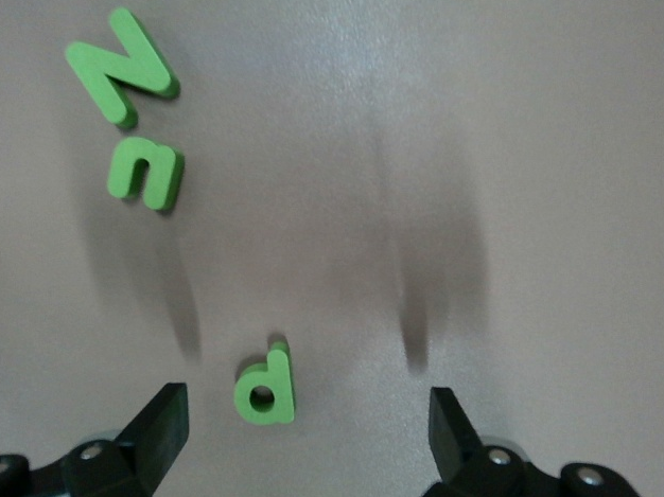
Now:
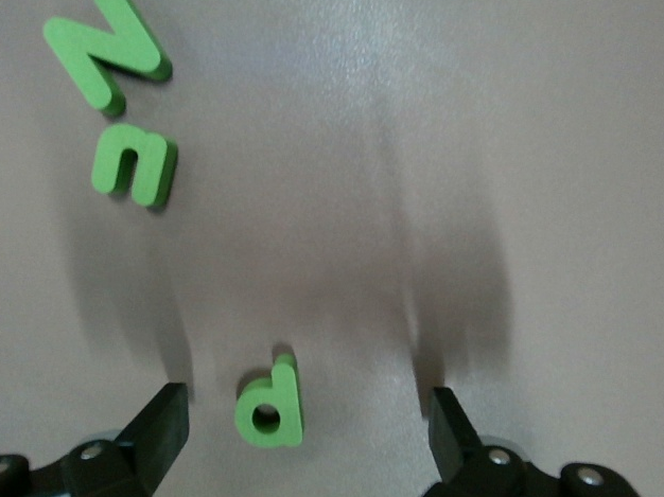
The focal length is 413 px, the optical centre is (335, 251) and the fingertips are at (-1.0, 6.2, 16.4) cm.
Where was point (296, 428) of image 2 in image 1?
[289, 407]
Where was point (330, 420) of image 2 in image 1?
[319, 401]
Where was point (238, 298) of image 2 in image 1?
[237, 291]
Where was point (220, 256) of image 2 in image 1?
[221, 255]
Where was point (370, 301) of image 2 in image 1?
[356, 294]
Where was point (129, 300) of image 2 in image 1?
[140, 293]
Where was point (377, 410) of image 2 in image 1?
[360, 392]
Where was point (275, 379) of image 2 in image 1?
[270, 364]
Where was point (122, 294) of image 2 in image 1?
[134, 287]
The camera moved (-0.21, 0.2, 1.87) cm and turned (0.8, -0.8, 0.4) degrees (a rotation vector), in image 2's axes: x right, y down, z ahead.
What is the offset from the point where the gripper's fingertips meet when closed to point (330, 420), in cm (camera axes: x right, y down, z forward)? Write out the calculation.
Same point in image 1: (319, 401)
Lens distortion: small, but the point shifts too little to triangulate reliably
Estimated depth ≈ 15.5 cm
Right of the camera = (x − centre x) × depth ÷ focal length = (330 − 335) × 15.5 ÷ 413 = -0.2 cm
Down from the camera = (y − centre y) × depth ÷ focal length = (420 − 251) × 15.5 ÷ 413 = 6.3 cm
From the fingertips = (right, down, depth) − fingertips = (-0.2, 6.3, 15.5) − (-1.0, 6.2, 16.4) = (0.8, 0.1, -0.9) cm
Is that point where the fingertips would close? yes
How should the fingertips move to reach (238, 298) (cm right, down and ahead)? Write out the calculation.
Same point in image 1: (237, 291)
Lens distortion: small
Corrected for the turn = (237, 291) rotated by (-0.8, 0.8, -0.4) degrees = (243, 297)
Parallax in x = 243 − 238 = 5 px, too small to triangulate
Estimated depth ≈ 14.9 cm
Right of the camera = (x − centre x) × depth ÷ focal length = (238 − 335) × 14.9 ÷ 413 = -3.5 cm
Down from the camera = (y − centre y) × depth ÷ focal length = (298 − 251) × 14.9 ÷ 413 = 1.7 cm
From the fingertips = (right, down, depth) − fingertips = (-3.5, 1.7, 14.9) − (-1.0, 6.2, 16.4) = (-2.5, -4.5, -1.5) cm
Is that point where the fingertips would close? no
